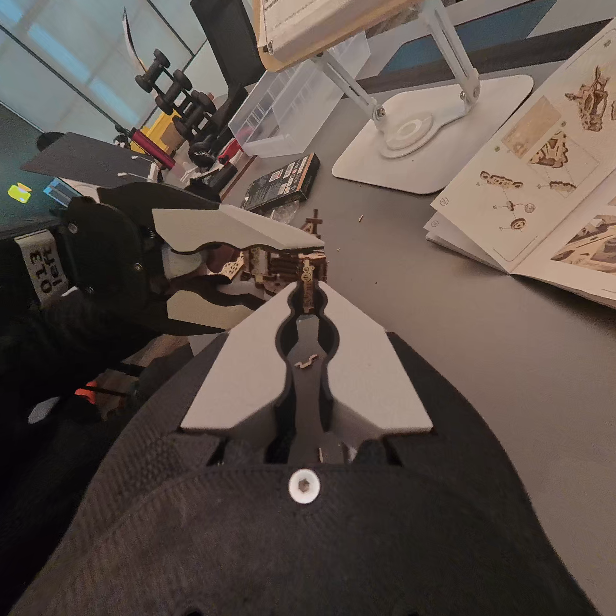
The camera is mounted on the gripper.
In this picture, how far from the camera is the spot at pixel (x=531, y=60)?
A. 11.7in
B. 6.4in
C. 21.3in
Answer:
A.
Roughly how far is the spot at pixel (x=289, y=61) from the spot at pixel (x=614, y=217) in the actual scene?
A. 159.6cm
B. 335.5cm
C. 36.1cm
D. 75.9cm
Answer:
C.
